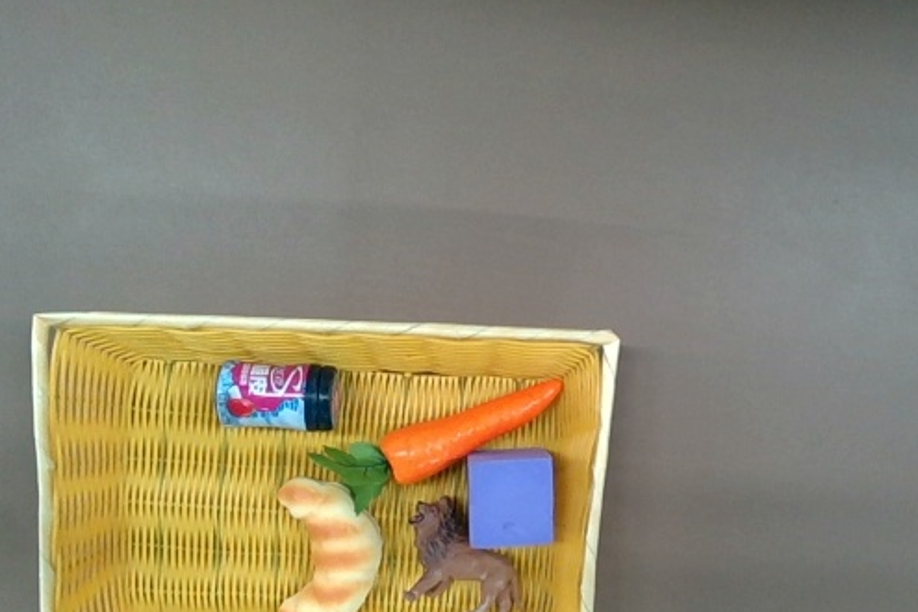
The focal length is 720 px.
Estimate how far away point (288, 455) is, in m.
0.547
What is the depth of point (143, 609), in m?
0.556
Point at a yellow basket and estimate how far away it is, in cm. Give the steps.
Pixel: (51, 505)
Edges: (39, 517), (600, 535)
Span in pixels = sqrt((600 - 39)^2 + (535 - 517)^2) = 561 px
Real span ≈ 38.8 cm
Depth = focal length * real span / span in pixels = 720 * 38.8 / 561 = 49.8 cm
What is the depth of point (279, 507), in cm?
55.1
